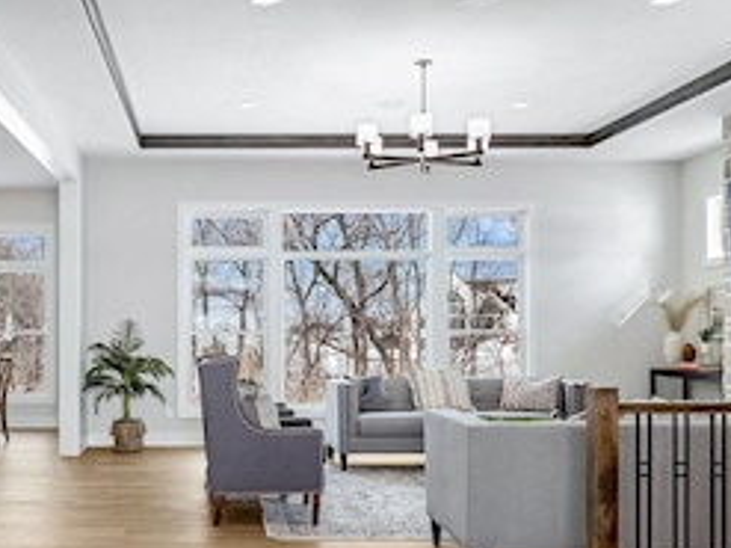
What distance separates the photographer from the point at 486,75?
705cm

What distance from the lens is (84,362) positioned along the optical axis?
883cm

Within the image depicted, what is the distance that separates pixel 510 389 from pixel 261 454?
339cm

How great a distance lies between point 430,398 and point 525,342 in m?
1.98

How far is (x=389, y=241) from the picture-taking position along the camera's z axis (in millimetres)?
9780

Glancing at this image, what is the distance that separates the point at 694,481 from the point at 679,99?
389 cm

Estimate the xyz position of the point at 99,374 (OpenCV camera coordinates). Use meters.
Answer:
(-2.60, 0.98, 8.80)

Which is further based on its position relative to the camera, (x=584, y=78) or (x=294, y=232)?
(x=294, y=232)

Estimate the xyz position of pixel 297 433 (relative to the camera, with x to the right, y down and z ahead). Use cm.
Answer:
(-44, 97, 566)

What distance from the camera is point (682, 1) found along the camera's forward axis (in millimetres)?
5638

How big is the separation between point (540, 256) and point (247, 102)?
3815mm

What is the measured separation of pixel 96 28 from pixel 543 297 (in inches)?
233

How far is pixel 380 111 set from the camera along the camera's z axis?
7958mm

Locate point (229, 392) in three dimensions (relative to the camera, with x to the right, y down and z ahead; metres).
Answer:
(-0.84, 0.72, 5.62)

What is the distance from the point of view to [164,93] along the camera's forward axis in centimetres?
712

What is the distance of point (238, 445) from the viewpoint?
18.3ft

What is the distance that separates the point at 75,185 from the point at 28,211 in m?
1.85

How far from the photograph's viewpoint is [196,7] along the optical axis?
5239mm

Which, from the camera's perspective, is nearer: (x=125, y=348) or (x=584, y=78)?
(x=584, y=78)

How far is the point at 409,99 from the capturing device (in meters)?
7.62
